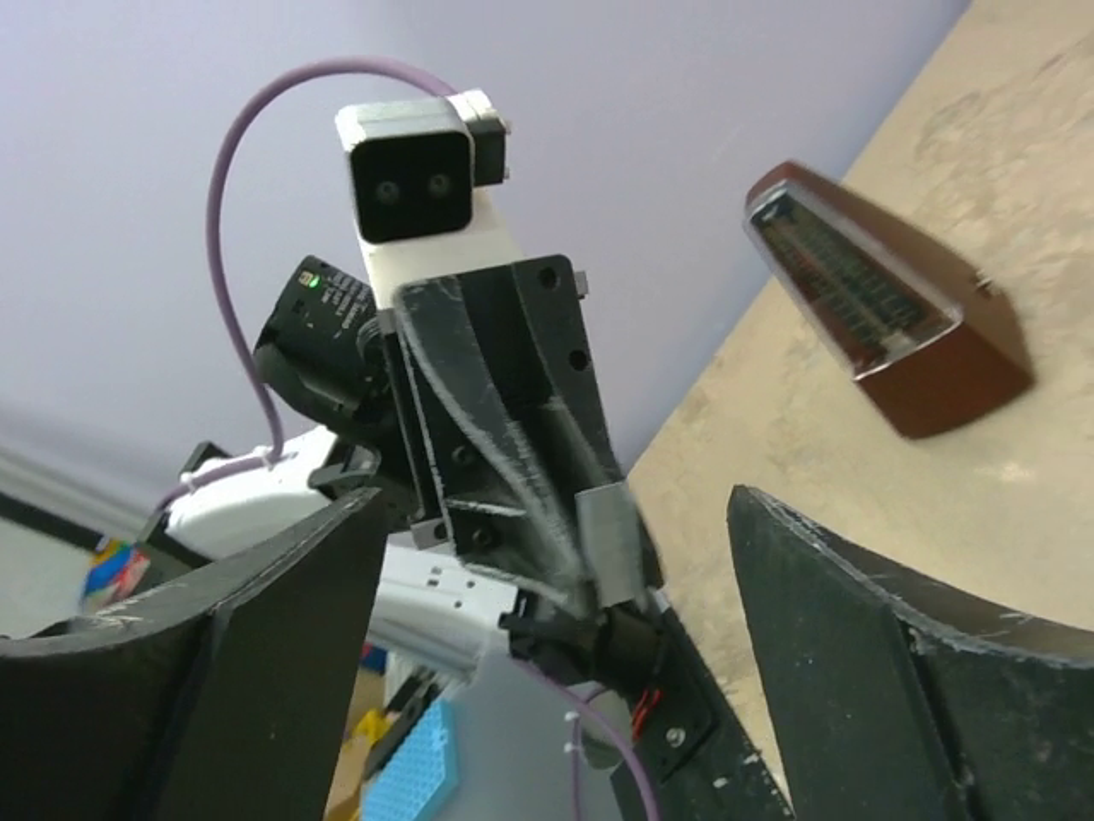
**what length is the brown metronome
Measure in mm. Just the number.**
200

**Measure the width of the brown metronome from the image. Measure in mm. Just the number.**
96

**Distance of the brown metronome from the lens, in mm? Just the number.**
422

